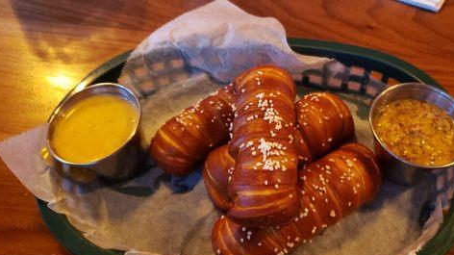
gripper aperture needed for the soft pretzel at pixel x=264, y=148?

39 millimetres

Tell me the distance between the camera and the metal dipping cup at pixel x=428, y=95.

392 millimetres

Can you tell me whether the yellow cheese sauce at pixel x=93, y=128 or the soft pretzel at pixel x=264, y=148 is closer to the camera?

the soft pretzel

